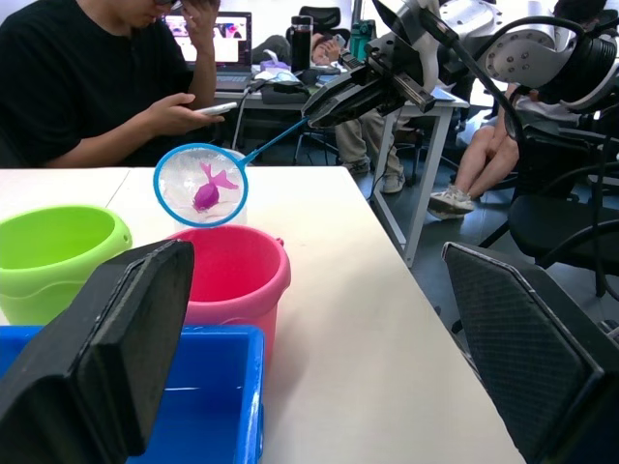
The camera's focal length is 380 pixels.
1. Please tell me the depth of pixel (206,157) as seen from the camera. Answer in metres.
0.335 m
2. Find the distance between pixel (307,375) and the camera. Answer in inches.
12.1 in
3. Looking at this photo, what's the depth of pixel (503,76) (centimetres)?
34.8 cm
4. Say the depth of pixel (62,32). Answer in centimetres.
79.7 cm
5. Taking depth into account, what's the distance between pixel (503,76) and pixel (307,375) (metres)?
0.322 m
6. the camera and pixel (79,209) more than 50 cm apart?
no
